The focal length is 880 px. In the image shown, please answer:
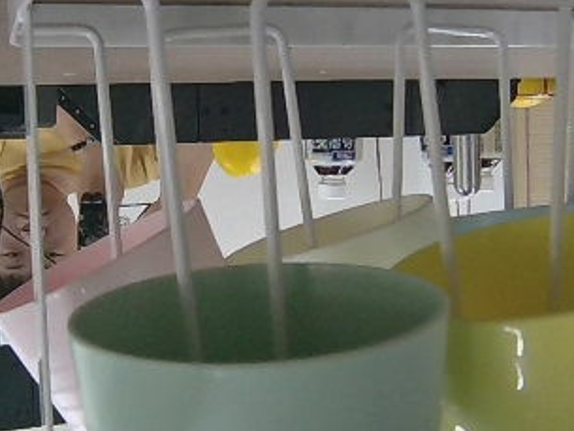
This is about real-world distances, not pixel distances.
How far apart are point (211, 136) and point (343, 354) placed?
1.806ft

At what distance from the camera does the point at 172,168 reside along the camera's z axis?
0.622 ft

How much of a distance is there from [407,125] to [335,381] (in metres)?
0.619

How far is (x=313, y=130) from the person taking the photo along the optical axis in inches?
28.07

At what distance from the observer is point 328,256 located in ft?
0.873

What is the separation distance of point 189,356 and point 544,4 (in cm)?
21.0

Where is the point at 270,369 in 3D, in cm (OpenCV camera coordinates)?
(-0.3, 2.4, 13.8)

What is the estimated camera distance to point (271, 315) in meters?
0.200

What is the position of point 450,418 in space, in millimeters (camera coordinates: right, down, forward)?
(36, 45, 199)

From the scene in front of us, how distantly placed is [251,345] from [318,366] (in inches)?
2.46

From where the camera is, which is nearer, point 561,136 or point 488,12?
point 561,136

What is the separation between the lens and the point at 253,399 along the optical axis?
0.139 metres

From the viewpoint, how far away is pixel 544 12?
0.346 metres

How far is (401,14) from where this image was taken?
12.77 inches

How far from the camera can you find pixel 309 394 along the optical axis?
0.460 feet

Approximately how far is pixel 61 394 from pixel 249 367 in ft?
0.444

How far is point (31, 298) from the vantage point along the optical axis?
0.881 feet

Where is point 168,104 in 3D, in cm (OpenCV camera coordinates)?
(-2.6, -2.4, 19.0)
